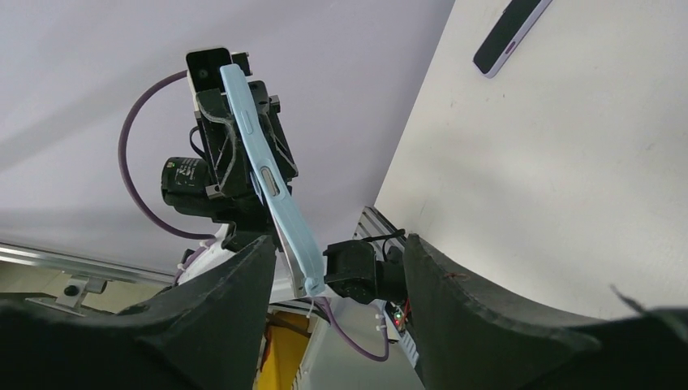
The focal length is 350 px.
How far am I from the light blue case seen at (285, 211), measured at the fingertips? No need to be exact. 4 centimeters
